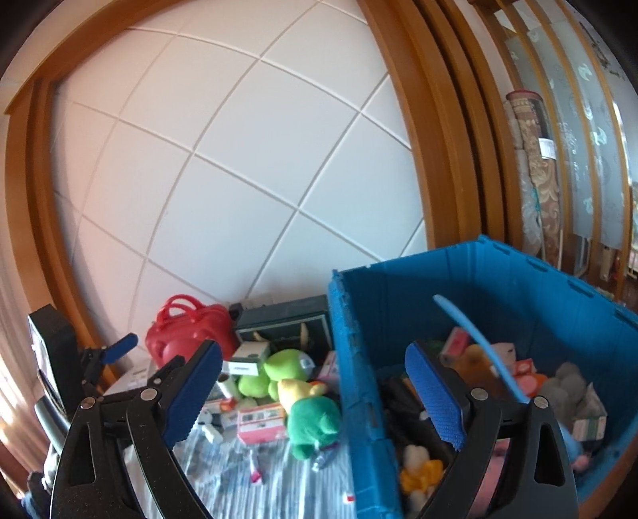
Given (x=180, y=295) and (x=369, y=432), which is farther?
(x=180, y=295)

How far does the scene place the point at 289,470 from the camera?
380 millimetres

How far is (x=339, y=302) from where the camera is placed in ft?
1.284

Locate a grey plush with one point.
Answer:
[570, 383]

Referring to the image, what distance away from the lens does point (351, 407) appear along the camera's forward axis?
0.722ft

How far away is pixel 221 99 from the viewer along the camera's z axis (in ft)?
2.111

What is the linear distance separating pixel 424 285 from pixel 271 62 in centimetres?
87.4

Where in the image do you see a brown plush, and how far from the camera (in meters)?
[475, 359], 0.268 meters

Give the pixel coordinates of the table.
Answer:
(279,491)

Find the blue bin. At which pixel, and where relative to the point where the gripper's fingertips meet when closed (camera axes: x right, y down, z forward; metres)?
(518, 272), offset (0.412, -0.037, 0.239)

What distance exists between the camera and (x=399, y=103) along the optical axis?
0.658m

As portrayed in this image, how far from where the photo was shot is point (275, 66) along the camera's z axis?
0.627 m

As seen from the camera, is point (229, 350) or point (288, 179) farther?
point (288, 179)

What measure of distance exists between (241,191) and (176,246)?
30.4 centimetres

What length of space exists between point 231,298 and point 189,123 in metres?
0.653

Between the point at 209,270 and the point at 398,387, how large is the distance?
742mm

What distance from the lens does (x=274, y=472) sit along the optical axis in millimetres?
381

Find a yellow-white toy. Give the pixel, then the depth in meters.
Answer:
(419, 467), 0.162 meters

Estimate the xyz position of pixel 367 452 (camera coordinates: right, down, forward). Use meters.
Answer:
(0.042, 0.140, 0.151)

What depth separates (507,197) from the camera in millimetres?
720

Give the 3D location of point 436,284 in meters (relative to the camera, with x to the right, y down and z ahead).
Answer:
(0.300, 0.029, 0.547)

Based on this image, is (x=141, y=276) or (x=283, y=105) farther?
(x=141, y=276)
